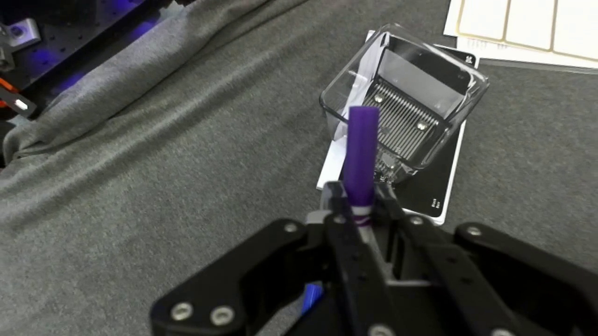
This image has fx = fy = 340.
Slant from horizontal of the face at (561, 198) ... 0°
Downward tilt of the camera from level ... 72°
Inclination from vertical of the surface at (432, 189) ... 89°
